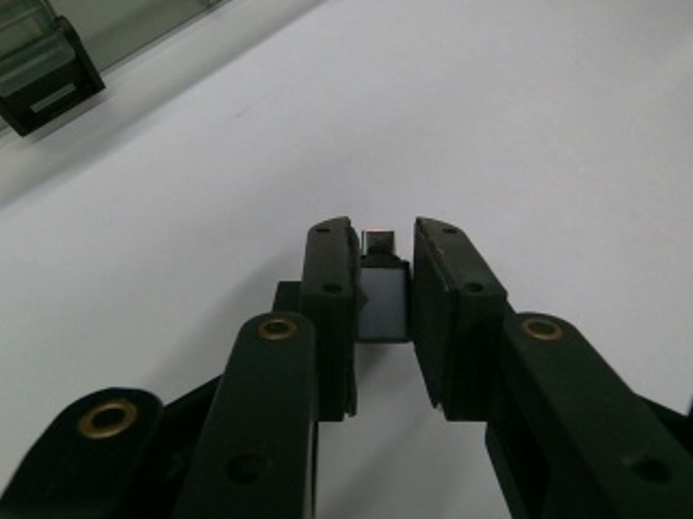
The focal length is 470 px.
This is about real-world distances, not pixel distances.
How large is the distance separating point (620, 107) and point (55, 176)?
180mm

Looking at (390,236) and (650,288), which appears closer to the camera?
(390,236)

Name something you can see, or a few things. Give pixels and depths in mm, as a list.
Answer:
- dark cap (382, 301): 99 mm

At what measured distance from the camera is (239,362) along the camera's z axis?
0.212 feet

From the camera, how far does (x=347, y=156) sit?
0.142 m

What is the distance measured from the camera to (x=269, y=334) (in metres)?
0.071

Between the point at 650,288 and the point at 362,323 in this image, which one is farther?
the point at 650,288

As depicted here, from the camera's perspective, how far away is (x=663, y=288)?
0.136 m

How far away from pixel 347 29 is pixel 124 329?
11.9cm

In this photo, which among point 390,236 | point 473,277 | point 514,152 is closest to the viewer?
point 473,277

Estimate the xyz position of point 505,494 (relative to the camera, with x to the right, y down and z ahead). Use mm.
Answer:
(25, 38, 74)

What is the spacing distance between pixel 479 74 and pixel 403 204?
5.8cm

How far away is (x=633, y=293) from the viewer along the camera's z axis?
13.4 centimetres

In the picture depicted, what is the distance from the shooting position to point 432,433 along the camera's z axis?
11.6cm

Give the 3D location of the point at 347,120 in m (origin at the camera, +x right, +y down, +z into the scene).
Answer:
(0.000, -0.043, 0.146)

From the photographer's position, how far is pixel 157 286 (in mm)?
122

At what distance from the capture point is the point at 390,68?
0.155 metres

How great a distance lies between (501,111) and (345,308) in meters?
0.107
